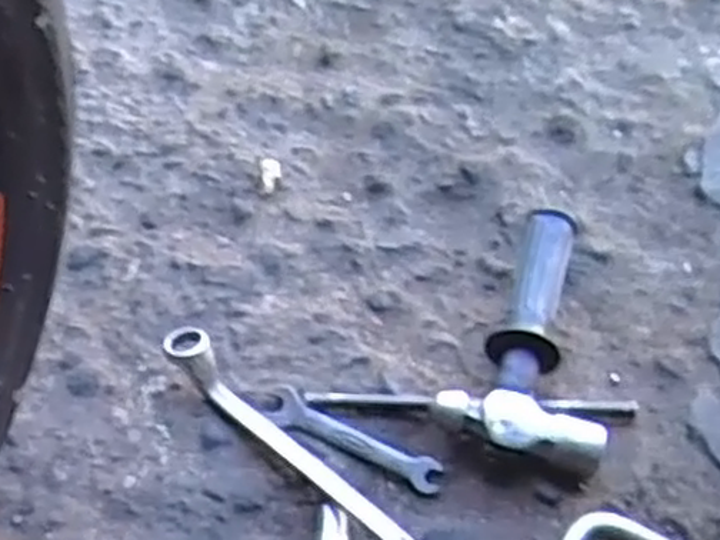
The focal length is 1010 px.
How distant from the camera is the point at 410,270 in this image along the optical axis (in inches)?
29.71

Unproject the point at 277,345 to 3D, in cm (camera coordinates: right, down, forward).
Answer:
(-5.7, 5.2, 69.7)

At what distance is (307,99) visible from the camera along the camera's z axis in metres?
0.880

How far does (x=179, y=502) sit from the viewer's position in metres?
0.617

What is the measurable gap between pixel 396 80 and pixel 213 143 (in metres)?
0.173

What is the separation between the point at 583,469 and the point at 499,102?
361 millimetres

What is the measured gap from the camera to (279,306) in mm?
724

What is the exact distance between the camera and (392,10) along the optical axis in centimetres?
94.6

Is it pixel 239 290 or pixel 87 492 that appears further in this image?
pixel 239 290

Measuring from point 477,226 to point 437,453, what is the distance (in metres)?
0.206

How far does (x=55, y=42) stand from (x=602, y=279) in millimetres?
455

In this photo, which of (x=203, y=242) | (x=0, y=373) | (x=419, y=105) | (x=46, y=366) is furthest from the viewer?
(x=419, y=105)

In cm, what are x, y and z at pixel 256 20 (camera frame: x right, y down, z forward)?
(-9.8, -23.5, 95.3)

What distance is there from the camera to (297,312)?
0.721 meters

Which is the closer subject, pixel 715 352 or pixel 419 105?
pixel 715 352

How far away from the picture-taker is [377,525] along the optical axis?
587 millimetres

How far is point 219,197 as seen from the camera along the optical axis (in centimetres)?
79.7

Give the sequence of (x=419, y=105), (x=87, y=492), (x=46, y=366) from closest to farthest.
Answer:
1. (x=87, y=492)
2. (x=46, y=366)
3. (x=419, y=105)

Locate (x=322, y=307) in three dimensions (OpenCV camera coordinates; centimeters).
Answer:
(-2.7, 2.7, 72.5)

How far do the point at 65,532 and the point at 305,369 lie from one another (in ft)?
0.605

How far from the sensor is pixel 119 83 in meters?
0.899

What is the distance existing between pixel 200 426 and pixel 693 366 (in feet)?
1.084

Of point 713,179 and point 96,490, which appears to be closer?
point 96,490
